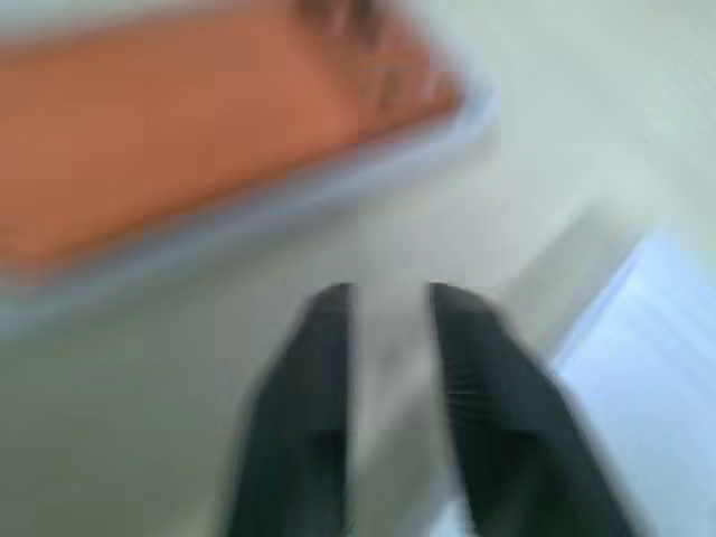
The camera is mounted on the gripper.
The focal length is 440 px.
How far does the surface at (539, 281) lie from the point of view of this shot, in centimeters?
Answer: 15.7 cm
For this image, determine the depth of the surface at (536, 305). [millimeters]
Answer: 152 mm
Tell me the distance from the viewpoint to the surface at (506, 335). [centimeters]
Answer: 7.5 cm
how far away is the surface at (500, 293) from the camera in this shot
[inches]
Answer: 6.0 in
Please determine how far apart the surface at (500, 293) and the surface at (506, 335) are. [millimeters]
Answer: 81 mm
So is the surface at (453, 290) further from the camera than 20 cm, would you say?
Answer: Nope
